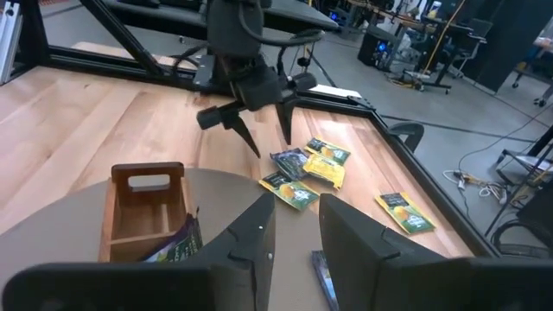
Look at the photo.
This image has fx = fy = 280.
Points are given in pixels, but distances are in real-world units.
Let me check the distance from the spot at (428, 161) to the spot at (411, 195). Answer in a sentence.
In the real scene, the spot at (428, 161) and the spot at (411, 195) are separated by 220 centimetres, point to point.
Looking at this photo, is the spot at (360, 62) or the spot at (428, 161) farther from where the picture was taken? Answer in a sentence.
Of the spot at (360, 62) and the spot at (428, 161), the one farther from the camera is the spot at (360, 62).
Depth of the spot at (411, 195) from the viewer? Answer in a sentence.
In this image, the depth of the spot at (411, 195) is roughly 47 centimetres.
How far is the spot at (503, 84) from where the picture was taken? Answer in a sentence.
The camera's distance to the spot at (503, 84) comes out to 472 centimetres.
